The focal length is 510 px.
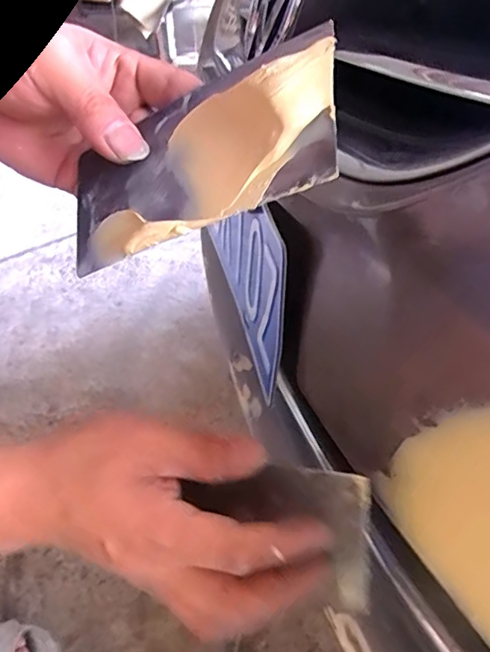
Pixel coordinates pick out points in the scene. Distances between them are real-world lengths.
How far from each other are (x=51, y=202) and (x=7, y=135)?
2.03 meters

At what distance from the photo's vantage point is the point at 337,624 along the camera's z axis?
37.0 centimetres

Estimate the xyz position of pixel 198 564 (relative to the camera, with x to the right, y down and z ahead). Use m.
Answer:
(-0.020, 0.103, 0.220)

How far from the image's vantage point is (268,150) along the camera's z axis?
0.655ft

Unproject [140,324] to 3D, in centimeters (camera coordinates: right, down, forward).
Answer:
(-27.8, -0.3, 134.4)

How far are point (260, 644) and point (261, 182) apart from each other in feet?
2.12

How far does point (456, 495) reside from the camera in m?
0.21

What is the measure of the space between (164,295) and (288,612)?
984mm

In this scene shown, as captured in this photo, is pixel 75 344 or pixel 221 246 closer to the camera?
pixel 221 246

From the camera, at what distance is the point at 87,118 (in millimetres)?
232

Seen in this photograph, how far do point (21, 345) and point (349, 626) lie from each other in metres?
1.14

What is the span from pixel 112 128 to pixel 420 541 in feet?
0.80

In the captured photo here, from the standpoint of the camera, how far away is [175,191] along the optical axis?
8.78 inches

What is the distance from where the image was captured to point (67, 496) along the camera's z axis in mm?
230

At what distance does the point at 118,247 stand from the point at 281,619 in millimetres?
612

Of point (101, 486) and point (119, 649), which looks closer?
point (101, 486)

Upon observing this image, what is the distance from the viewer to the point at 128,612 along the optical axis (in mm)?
687

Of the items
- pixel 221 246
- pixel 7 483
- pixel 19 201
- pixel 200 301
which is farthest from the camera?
pixel 19 201

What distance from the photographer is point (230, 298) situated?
0.66 meters

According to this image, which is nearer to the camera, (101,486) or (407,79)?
(101,486)

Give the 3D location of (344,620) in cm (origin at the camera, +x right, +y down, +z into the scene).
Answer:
(7.2, 21.4, 36.8)

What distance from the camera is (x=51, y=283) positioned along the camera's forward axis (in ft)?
5.17

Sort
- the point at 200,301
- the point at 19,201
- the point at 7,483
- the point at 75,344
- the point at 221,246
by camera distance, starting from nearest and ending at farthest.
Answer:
the point at 7,483
the point at 221,246
the point at 75,344
the point at 200,301
the point at 19,201
